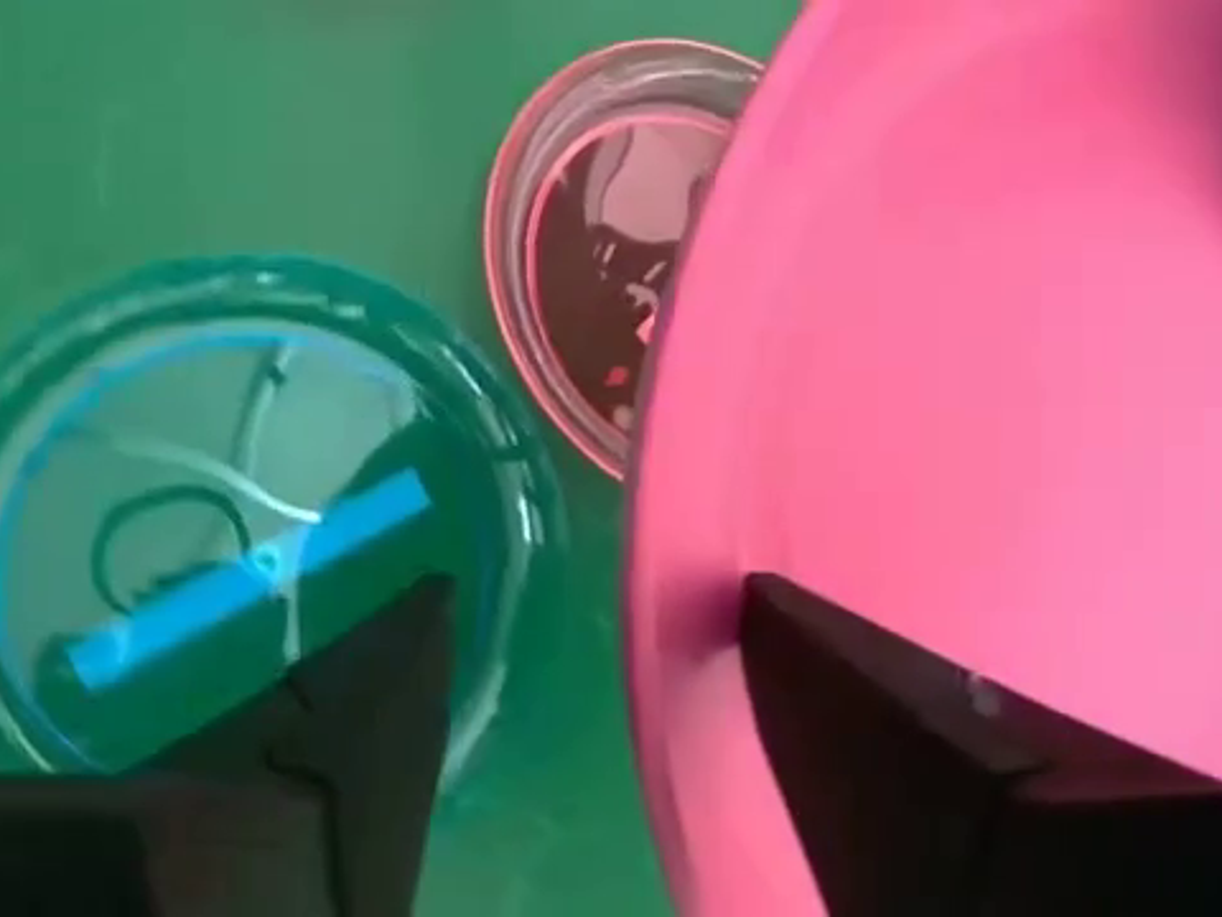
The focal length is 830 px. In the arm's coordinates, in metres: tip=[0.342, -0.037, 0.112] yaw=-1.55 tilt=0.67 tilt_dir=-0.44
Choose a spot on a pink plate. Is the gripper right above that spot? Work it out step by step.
Pink plate: pixel (971, 357)
Spot straight below the gripper: (595, 604)
Offset right in the picture: about 0.063 m
Offset up in the picture: about 0.040 m
Picture right, in the arm's axes = (cos(yaw), sin(yaw)) = (cos(-1.55), sin(-1.55)) = (0.021, -1.000)
Picture up, in the arm's axes = (-sin(yaw), cos(yaw)) = (1.000, 0.021)
Move = offset right * picture right + offset up * picture up = 0.063 * (0.021, -1.000) + 0.040 * (1.000, 0.021) = (0.041, -0.062) m
New position = tip + move = (0.342, -0.037) + (0.041, -0.062) = (0.383, -0.099) m
Length of the move = sqrt(0.041^2 + (-0.062)^2) = 0.074 m
Lined up (within 0.02 m)? 0.074 >= 0.02, so no
